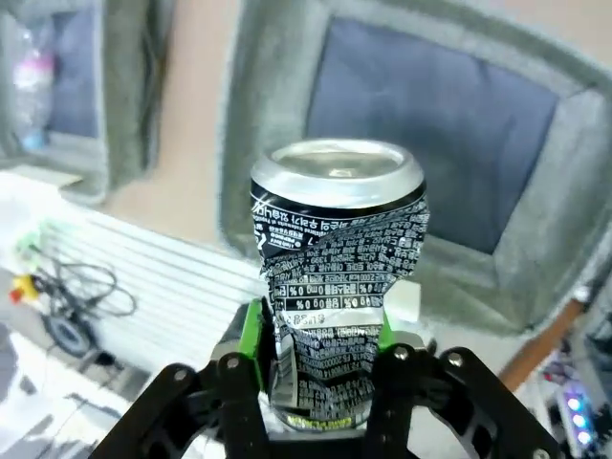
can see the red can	False.
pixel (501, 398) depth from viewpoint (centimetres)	8.1
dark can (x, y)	(336, 239)
